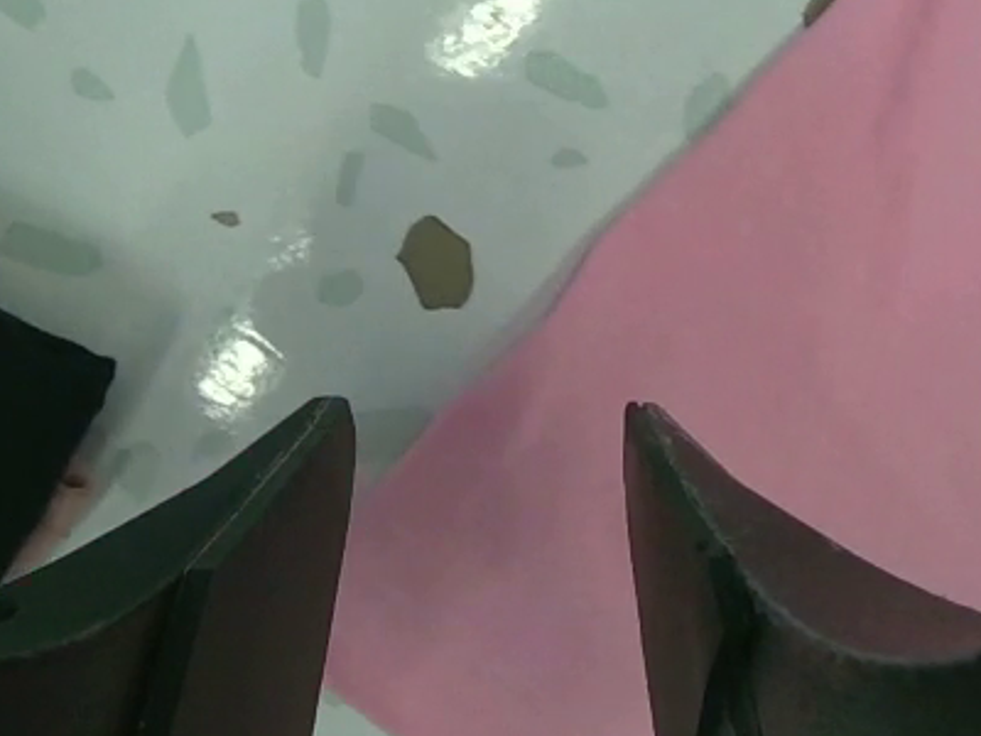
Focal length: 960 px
### How far do the fingertips need to slide left or right to match up with the pink cloth located at [967, 290]?
For the pink cloth located at [967, 290]: 9.9 cm to the right.

### Ignoring left-right and up-down, how far ahead of the fingers along the gripper's pointing direction is the pink cloth located at [967, 290]?
Approx. 4.7 cm.

